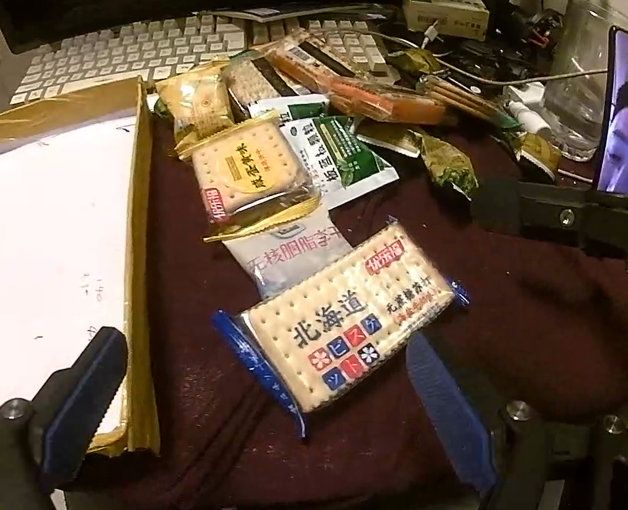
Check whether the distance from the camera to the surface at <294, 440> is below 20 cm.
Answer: yep
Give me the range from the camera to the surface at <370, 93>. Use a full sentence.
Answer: The surface at <370, 93> has a depth from the camera of 23.6 cm.
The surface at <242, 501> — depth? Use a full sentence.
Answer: The estimated depth of the surface at <242, 501> from the camera is 14.1 cm.
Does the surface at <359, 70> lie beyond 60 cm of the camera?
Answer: nope
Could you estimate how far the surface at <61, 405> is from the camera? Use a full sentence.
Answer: From the viewpoint of this photo, the surface at <61, 405> is 6.6 cm away.
